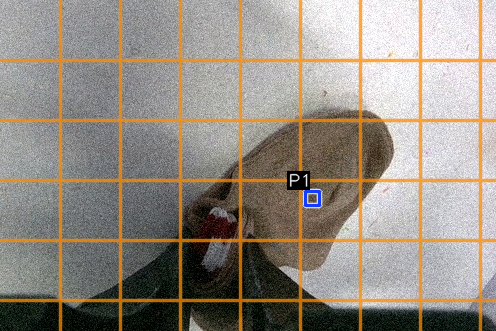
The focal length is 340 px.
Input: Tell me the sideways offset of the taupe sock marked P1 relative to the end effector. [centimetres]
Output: 4.6 to the right
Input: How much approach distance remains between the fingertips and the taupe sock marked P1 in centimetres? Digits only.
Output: 2.9
